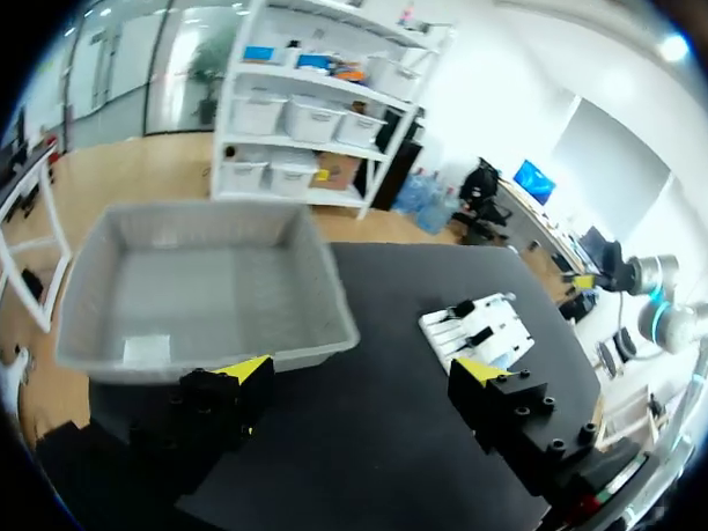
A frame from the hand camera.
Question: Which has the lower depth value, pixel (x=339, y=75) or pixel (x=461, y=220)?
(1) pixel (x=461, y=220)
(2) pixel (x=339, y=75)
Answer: 2

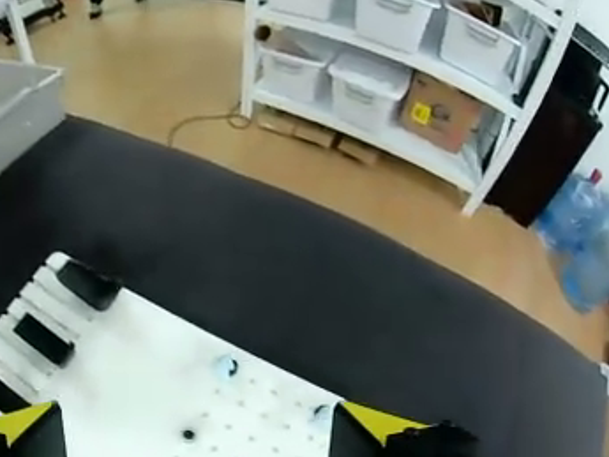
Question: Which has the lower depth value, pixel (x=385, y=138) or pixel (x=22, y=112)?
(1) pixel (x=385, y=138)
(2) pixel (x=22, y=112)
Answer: 2

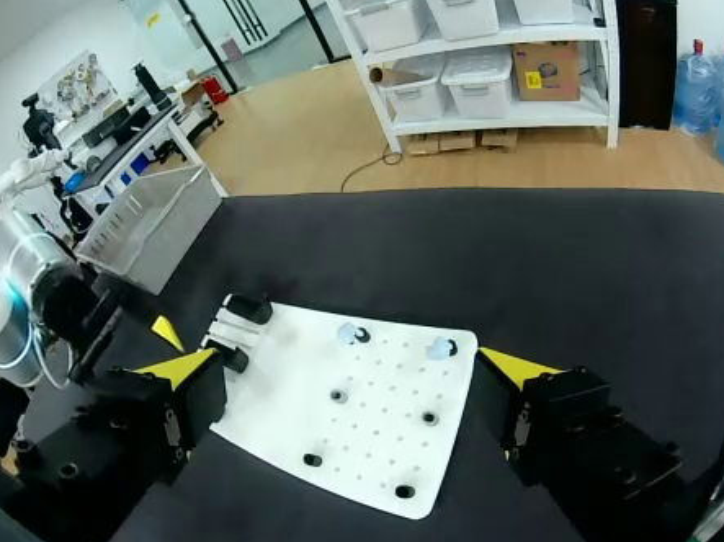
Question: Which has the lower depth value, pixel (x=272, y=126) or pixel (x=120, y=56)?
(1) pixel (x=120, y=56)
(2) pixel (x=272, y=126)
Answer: 2

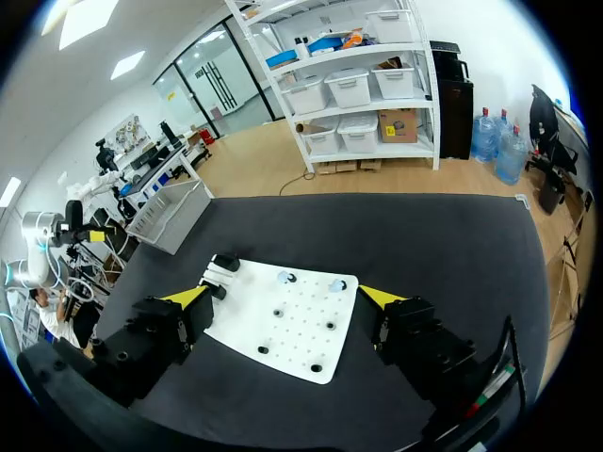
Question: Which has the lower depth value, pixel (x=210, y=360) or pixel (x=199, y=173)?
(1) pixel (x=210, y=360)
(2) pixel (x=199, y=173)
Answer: 1

